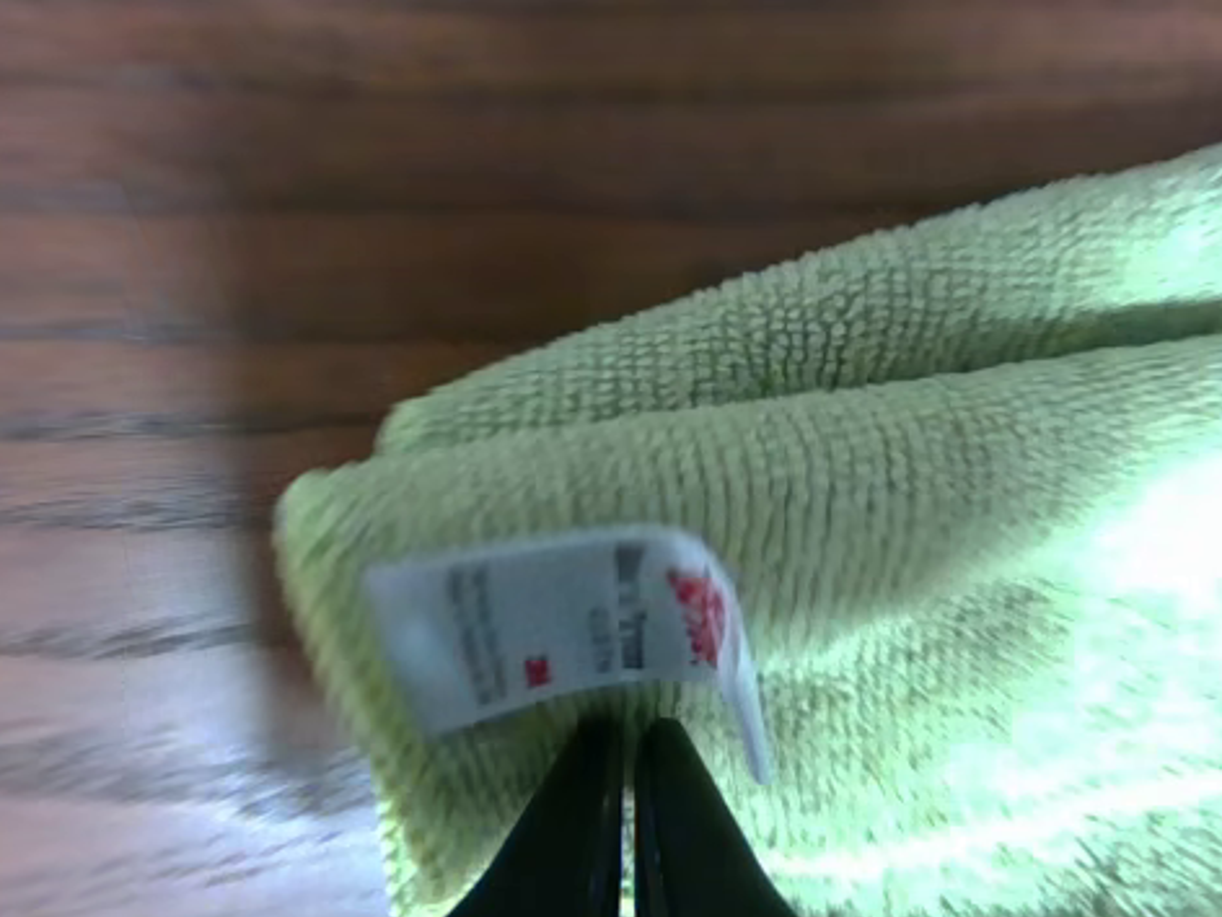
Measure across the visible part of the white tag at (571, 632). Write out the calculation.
True size: about 3.6 cm
Edge pixels: (374, 604), (751, 659)
Apparent size = sqrt((751 - 374)^2 + (659 - 604)^2) = 381 px
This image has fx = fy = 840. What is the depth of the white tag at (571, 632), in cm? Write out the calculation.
Distance from the camera = focal length * true size / apparent size = 840 * 3.6 / 381 = 7.9 cm
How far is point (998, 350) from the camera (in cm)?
8.2
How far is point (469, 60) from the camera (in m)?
0.084
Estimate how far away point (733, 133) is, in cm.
8.9
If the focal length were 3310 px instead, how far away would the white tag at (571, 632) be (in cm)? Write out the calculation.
Distance from the camera = focal length * true size / apparent size = 3310 * 3.6 / 381 = 31.3 cm
